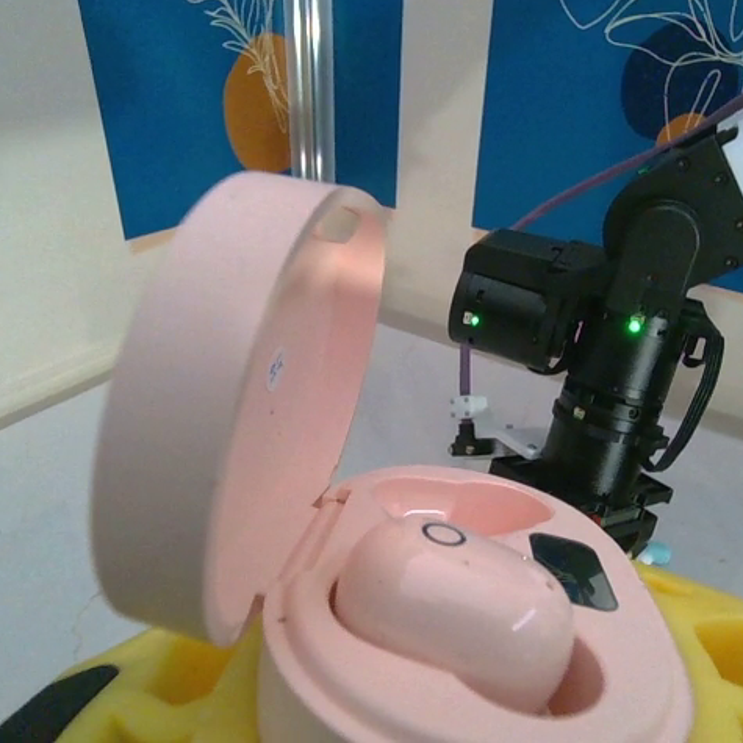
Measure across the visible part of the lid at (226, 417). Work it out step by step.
Actual size ~ 4.3 cm
Opposite edges: (164, 625), (297, 180)
Apparent size = sqrt((297 - 164)**2 + (625 - 180)**2) = 464 px
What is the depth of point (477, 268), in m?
0.338
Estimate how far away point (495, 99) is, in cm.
68.5
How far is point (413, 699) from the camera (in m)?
0.049
